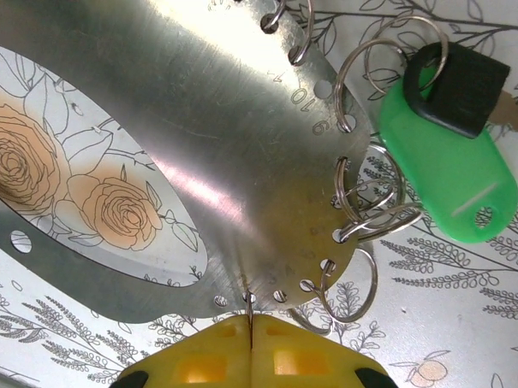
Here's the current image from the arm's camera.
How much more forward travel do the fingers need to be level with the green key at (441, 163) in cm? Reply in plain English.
Approx. 0.8 cm.
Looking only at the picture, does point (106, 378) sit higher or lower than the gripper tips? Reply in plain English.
Point (106, 378) is lower in the picture.
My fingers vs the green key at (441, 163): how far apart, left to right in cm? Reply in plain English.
From here, 4.6 cm right.
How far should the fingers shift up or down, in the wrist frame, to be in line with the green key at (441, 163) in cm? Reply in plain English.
Moving 4.7 cm up aligns it.
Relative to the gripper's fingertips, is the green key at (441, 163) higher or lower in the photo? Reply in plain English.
The green key at (441, 163) is higher in the photo.
